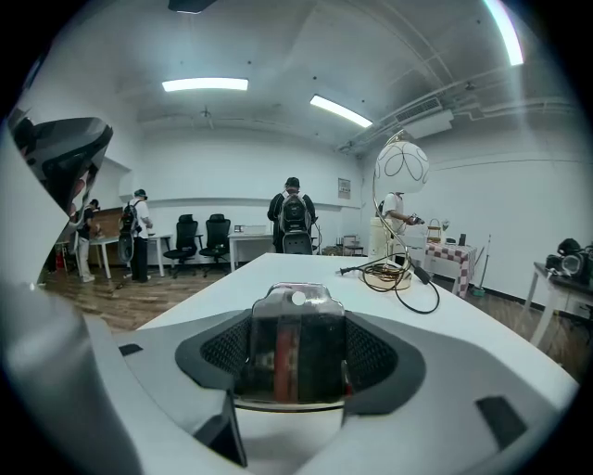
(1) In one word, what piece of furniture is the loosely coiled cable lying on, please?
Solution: Table
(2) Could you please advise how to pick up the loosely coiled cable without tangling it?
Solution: Gather the loops together first.
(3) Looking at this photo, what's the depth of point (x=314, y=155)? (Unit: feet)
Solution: 10.1
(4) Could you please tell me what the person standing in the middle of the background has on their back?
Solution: The person is wearing a backpack.
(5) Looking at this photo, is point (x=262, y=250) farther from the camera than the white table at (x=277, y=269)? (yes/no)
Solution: Yes
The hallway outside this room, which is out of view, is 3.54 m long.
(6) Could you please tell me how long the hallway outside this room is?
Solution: 3.54 m
